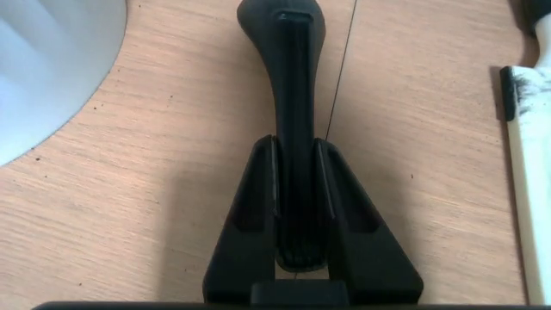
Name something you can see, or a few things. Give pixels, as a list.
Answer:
- tabletop (155,189)

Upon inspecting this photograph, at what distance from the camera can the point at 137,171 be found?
147 millimetres
